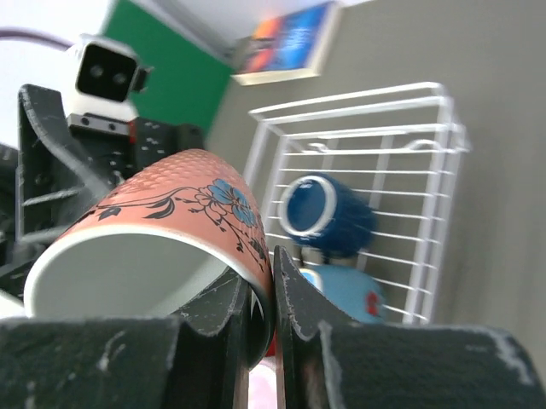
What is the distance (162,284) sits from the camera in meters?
0.158

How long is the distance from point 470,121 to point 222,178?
1.268 ft

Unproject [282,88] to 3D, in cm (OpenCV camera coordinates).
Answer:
(2.0, -24.0, 67.2)

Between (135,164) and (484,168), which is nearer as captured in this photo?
(135,164)

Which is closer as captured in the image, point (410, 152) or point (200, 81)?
point (410, 152)

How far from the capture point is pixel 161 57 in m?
0.714

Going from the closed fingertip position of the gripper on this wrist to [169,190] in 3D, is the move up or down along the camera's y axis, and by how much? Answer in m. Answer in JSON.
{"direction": "up", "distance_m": 0.026}

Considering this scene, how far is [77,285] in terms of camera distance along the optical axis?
0.124m

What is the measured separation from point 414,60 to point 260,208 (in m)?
0.339

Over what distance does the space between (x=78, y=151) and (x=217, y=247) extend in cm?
14.7

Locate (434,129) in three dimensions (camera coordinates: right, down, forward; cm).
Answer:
(20.2, -9.8, 41.5)

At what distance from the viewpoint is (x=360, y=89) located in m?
0.538

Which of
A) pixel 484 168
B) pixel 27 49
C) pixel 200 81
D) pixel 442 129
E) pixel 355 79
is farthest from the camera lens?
pixel 200 81

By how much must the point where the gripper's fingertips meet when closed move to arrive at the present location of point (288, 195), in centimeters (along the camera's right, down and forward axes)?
(2.2, -3.4, 24.3)

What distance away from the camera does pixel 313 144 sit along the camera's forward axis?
55.9 centimetres

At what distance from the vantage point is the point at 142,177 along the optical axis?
133 millimetres

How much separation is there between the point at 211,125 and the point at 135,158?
0.564m

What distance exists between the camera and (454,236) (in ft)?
1.250

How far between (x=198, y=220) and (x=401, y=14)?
1.901ft

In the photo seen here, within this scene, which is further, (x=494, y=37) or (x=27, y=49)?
(x=27, y=49)

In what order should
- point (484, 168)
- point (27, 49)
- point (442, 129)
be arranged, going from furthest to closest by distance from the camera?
1. point (27, 49)
2. point (484, 168)
3. point (442, 129)

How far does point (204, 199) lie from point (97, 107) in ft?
0.662

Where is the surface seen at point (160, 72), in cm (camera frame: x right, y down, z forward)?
(-24.2, -29.3, 71.8)

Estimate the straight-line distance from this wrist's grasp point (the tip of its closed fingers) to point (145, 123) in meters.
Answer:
0.186

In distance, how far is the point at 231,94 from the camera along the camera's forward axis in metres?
0.793

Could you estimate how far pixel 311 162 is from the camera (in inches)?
21.93

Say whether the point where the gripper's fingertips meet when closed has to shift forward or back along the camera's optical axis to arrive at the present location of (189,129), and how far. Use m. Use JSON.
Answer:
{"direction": "forward", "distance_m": 0.146}
